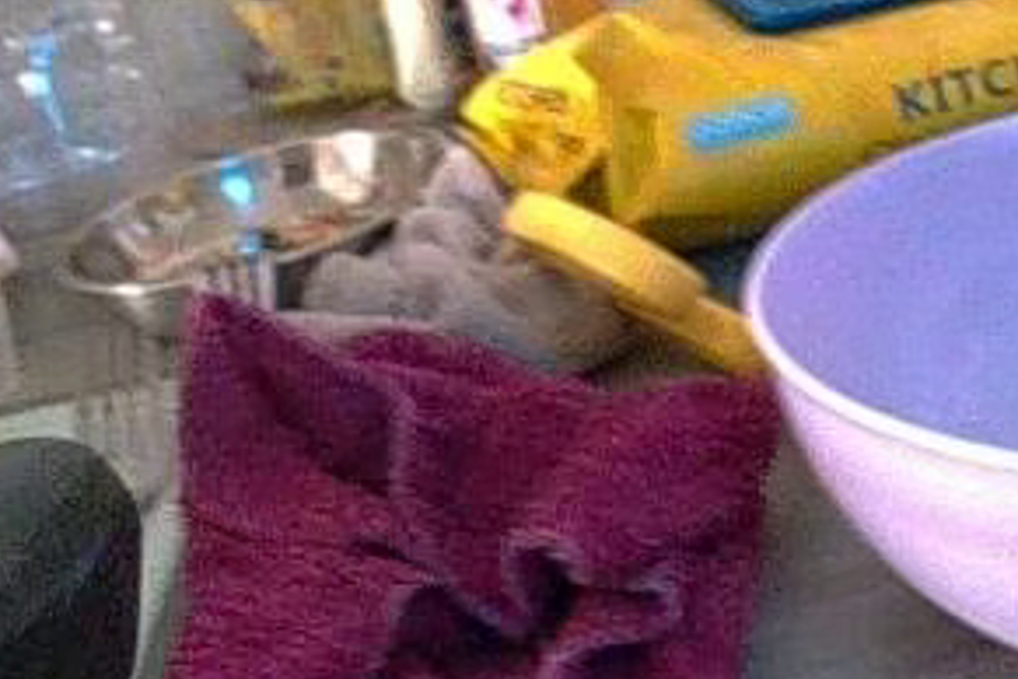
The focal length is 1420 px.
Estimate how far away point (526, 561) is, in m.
0.232
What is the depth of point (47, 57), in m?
0.623
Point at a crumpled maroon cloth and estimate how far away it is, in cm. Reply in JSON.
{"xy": [449, 565], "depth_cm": 24.1}
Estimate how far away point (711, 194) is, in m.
0.357
